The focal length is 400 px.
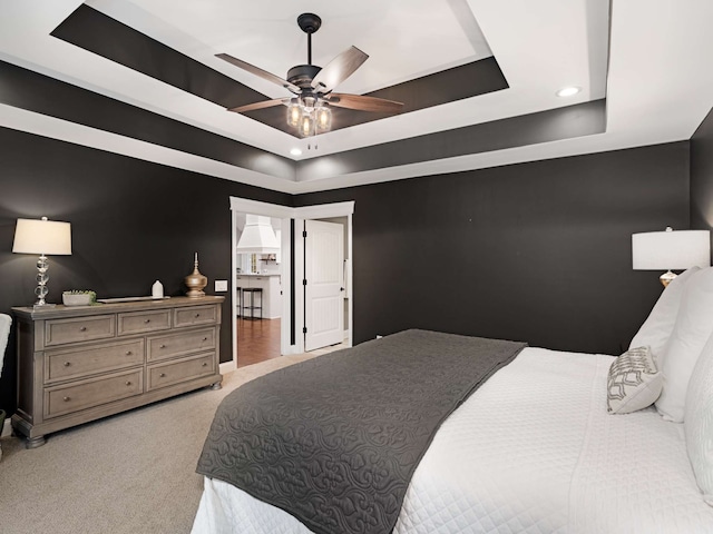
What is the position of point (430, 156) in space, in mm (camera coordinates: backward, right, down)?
(-3945, 725, -1085)

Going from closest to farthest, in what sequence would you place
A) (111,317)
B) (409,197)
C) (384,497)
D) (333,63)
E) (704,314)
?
(384,497), (704,314), (333,63), (111,317), (409,197)

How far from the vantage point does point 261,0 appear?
2.35 m

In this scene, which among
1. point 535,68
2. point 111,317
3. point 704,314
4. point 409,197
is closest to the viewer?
point 704,314

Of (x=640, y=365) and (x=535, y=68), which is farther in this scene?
(x=535, y=68)

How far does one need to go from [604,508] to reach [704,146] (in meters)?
3.03

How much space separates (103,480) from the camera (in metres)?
2.38

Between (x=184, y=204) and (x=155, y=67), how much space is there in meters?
1.76

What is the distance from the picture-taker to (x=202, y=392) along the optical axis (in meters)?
3.96

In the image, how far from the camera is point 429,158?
3959mm

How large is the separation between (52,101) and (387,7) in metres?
2.36

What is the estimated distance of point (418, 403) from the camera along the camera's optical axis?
158 centimetres

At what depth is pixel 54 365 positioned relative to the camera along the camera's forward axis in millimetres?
2889

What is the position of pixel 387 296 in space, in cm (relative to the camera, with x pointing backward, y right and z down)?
(-495, 38, 36)

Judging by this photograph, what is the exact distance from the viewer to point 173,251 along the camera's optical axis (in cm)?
420

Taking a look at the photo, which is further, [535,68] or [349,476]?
[535,68]

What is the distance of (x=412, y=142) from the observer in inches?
159

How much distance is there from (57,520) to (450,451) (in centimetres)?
206

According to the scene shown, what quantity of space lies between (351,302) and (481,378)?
11.0 feet

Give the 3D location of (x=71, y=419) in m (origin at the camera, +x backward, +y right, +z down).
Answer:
(-2.98, -2.10, 1.13)

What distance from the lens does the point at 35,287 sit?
3.20 meters

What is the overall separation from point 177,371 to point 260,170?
2.24m

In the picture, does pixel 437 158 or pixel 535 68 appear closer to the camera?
pixel 535 68
